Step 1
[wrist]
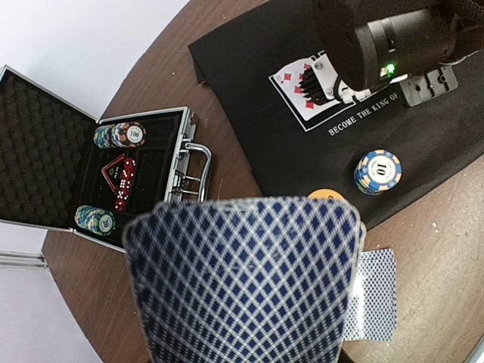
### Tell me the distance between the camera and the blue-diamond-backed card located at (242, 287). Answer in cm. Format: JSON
{"estimate_cm": 5.0}

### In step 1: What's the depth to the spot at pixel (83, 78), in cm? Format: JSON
{"estimate_cm": 38.7}

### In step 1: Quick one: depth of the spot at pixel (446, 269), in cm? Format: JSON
{"estimate_cm": 19.7}

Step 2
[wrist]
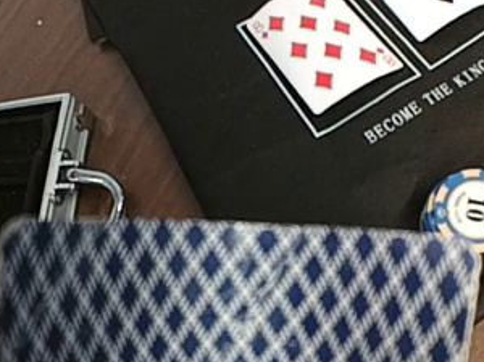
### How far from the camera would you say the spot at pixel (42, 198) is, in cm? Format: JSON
{"estimate_cm": 31.1}

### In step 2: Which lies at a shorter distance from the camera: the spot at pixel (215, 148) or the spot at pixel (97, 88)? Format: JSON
{"estimate": "spot at pixel (215, 148)"}

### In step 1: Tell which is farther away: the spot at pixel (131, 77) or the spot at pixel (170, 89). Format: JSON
{"estimate": "spot at pixel (131, 77)"}

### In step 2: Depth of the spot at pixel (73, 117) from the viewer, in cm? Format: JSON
{"estimate_cm": 33.6}

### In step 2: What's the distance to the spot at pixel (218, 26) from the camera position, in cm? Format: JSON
{"estimate_cm": 34.0}

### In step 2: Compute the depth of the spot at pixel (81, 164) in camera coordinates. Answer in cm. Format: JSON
{"estimate_cm": 33.9}

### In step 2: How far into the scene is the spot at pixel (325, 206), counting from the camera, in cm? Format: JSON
{"estimate_cm": 27.9}

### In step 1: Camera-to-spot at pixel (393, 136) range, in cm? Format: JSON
{"estimate_cm": 24.4}

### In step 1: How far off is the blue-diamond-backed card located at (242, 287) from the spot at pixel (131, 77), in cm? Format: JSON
{"estimate_cm": 52.4}

